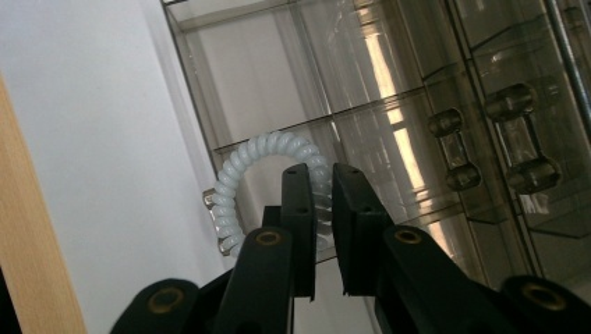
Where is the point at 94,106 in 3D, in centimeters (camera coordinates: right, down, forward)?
(-11.0, -3.3, 16.5)

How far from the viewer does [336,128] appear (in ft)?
0.594

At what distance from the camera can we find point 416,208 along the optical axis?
185mm

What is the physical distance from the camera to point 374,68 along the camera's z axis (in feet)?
0.605

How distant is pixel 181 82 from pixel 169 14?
0.040 meters

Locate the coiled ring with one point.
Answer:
(241, 167)

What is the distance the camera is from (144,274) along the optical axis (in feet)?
0.544

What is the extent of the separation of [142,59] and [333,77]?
0.109 meters

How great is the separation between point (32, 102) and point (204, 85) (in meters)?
0.090

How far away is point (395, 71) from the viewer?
0.609ft

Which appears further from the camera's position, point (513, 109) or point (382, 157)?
point (382, 157)

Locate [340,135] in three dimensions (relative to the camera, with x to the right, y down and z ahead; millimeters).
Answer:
(27, -19, 181)

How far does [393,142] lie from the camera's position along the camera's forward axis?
18.5cm

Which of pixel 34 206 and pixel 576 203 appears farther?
pixel 34 206

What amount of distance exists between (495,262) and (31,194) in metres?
0.252

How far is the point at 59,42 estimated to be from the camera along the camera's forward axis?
16.3cm

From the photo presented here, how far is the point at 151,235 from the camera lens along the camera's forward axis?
16.7 cm
